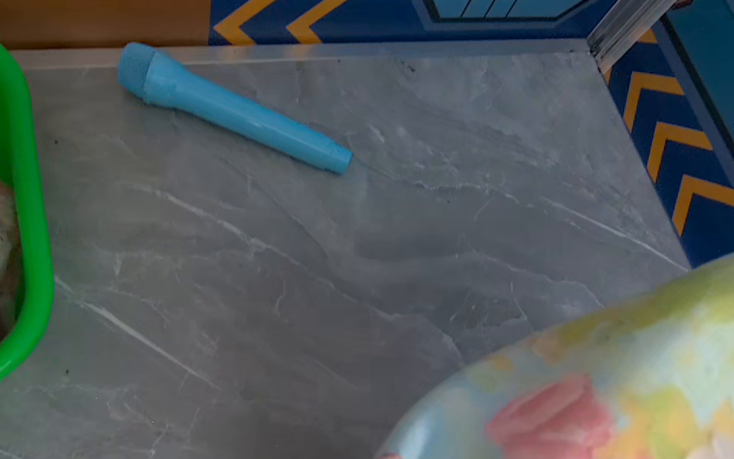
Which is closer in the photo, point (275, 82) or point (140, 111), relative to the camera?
point (140, 111)

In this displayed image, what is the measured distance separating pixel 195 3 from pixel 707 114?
0.65 meters

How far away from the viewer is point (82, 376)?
0.41 m

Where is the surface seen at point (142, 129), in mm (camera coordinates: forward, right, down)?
(517, -219, -88)

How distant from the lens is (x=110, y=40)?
56.4 centimetres

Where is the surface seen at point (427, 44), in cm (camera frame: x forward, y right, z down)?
(69.7, 7.5, -21.4)

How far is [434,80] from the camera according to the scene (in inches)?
26.54

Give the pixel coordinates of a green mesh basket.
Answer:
(30,222)

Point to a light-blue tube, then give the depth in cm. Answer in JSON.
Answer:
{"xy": [229, 105], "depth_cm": 51.8}

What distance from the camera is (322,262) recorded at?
1.700ft

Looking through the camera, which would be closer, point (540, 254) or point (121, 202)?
point (121, 202)

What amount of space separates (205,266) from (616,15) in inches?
26.85

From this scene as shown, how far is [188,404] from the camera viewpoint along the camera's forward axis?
0.42 m

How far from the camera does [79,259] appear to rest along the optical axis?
0.45m

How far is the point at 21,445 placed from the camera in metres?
0.37

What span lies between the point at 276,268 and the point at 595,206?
1.375ft

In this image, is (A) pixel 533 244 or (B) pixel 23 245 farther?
(A) pixel 533 244

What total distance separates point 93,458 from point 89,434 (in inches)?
0.69

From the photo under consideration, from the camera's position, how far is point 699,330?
5.00 inches
